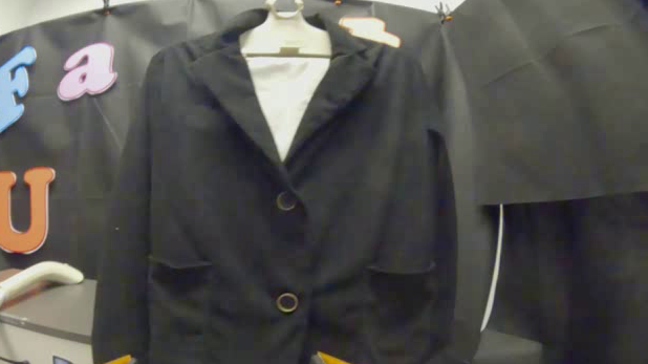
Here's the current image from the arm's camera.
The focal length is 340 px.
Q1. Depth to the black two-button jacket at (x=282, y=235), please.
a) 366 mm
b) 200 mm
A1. a)

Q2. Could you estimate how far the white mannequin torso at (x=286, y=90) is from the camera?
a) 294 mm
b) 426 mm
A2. b)

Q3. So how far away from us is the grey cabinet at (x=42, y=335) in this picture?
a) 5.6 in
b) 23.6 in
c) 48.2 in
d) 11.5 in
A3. d)

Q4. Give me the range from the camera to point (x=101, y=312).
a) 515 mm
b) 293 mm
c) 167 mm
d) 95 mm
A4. b)

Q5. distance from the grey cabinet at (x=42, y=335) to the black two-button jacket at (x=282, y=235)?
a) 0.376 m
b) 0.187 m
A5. a)

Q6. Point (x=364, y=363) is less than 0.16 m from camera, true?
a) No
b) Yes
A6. a)

